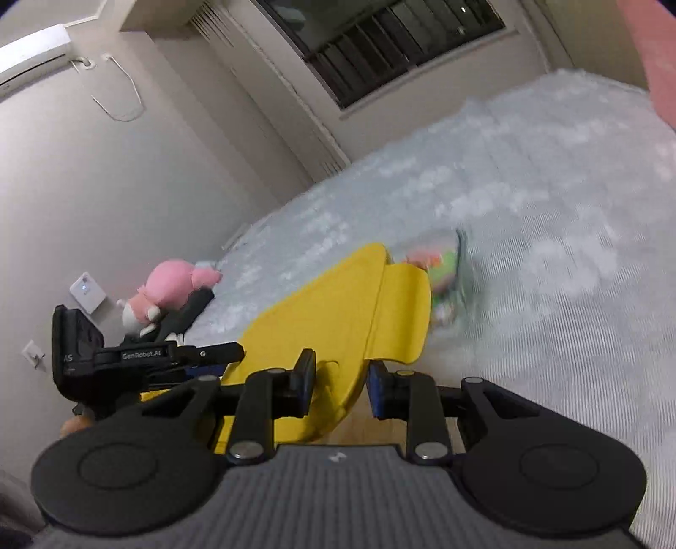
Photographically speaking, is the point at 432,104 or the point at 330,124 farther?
the point at 330,124

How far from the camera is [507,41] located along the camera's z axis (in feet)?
4.246

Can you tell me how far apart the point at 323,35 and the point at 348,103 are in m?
0.591

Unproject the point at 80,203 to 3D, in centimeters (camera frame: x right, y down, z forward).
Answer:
(-125.8, -39.9, 112.0)

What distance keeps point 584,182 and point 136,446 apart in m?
0.507

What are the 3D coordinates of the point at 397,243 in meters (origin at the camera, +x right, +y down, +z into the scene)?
(0.100, -0.071, 0.522)

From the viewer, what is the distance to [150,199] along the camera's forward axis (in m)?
1.425

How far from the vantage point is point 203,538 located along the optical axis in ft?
0.107

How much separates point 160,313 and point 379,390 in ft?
4.064

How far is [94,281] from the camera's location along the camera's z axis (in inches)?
44.33

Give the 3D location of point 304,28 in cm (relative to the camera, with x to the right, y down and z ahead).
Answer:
(-24.6, -191.6, 176.2)

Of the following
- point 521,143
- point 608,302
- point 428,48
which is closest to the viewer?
point 608,302

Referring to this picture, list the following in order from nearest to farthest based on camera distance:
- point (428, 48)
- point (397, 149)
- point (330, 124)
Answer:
point (397, 149)
point (428, 48)
point (330, 124)

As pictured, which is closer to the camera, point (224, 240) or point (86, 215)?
point (86, 215)

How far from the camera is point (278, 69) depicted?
6.412ft

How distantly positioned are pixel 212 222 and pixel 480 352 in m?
1.723

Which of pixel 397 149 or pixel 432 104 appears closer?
pixel 397 149

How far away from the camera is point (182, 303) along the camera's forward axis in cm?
114.9

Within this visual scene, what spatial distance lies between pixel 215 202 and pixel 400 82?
145.6 centimetres

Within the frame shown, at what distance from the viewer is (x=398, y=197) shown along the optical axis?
70.5 centimetres

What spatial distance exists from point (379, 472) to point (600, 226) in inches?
14.54

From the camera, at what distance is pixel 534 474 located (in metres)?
0.043

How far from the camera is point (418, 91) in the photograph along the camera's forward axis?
1779 mm
